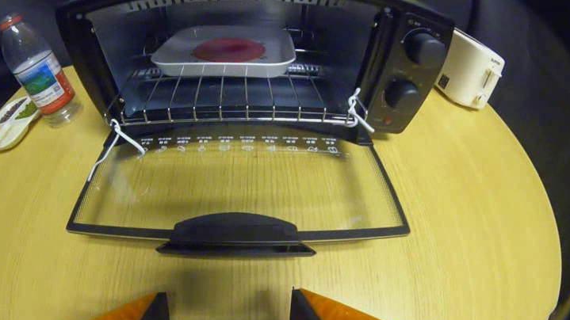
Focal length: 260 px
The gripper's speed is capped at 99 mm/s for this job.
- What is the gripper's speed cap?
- The gripper's speed is capped at 99 mm/s.
- Now determine: the spot at pixel <171, 207> or the spot at pixel <371, 105>, which is farther from the camera?
- The spot at pixel <371, 105>.
- Please report the distance between the lens and the black toaster oven at <413, 68>. Give it in cm.
- 20.0 cm.
- Give the 3D distance separating the spot at pixel <441, 248> and the black toaster oven at <413, 68>. Give it in cm.
- 19.6 cm.
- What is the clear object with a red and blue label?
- A plastic bottle
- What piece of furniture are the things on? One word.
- Table
- How far does the spot at pixel <149, 276> lie from the point of view of this shot? Give it in cm.
- 16.1 cm.
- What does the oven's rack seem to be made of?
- Metal wire
